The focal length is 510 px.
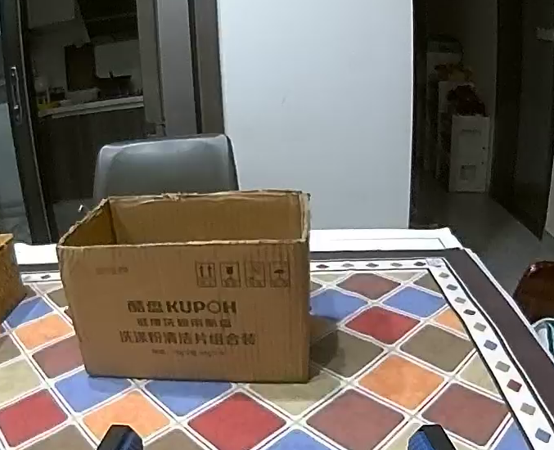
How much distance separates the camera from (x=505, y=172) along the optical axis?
3.384 m

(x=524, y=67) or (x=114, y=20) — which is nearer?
(x=524, y=67)

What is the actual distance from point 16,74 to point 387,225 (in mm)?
1417

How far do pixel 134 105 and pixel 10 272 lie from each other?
305.4 centimetres

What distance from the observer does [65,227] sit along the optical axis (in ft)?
10.404

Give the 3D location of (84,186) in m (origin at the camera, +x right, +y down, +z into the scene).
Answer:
(-1.453, -0.325, 3.648)

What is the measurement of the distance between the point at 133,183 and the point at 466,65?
3.330 meters

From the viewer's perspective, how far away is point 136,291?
0.446m

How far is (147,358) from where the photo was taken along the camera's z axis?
0.474 m

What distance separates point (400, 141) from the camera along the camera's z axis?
1.585m

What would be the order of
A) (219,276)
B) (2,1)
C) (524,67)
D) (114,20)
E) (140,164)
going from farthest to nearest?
1. (114,20)
2. (524,67)
3. (2,1)
4. (140,164)
5. (219,276)

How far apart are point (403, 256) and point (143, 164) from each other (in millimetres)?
781

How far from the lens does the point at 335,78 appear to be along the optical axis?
1521mm

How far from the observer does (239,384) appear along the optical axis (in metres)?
0.478

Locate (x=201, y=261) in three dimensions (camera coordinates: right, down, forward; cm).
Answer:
(-6.4, 3.1, 43.0)

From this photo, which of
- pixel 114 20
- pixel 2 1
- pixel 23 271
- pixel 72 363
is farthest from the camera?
pixel 114 20

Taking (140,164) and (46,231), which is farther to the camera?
(46,231)

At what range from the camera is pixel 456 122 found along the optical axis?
350.4 centimetres

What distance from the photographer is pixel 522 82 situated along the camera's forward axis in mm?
3068

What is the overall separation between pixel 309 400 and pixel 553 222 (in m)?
2.653

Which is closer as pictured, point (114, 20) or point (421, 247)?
point (421, 247)

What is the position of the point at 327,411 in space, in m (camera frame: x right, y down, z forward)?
(0.046, 0.168, 0.432)

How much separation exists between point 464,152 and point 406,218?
86.03 inches
